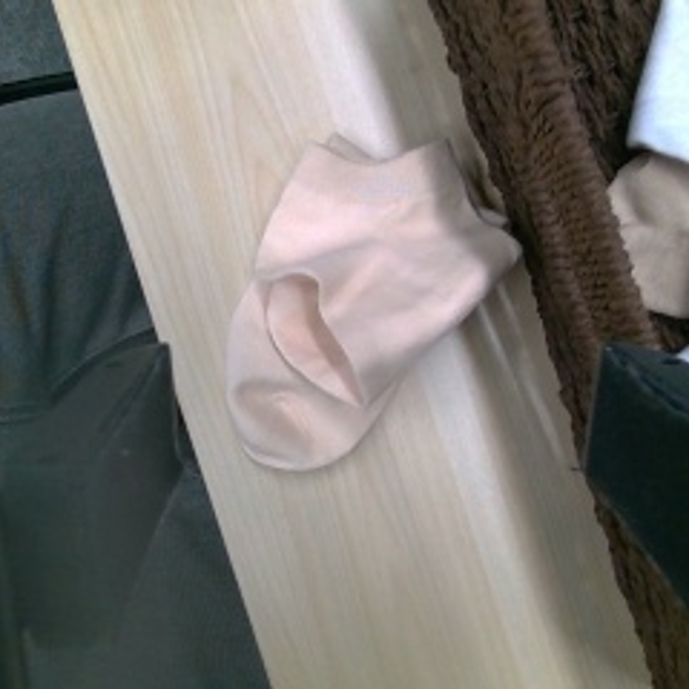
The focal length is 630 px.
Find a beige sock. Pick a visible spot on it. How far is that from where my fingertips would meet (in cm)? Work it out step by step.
Where the fingertips would meet: pixel (375, 380), depth ≈ 11.2 cm
Beige sock: pixel (383, 259), depth ≈ 25.2 cm
Ahead = object depth − fingertip depth = 25.2 − 11.2 = 14.0 cm
Right of the fingertips ≈ 1.4 cm
Down from the fingertips ≈ -4.0 cm
Total distance = √(ahead² + right² + down²) = √(14.0² + 1.4² + (-4.0)²) = 14.6 cm
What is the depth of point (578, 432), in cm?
26.0
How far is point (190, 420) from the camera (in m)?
0.286
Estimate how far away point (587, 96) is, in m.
0.266
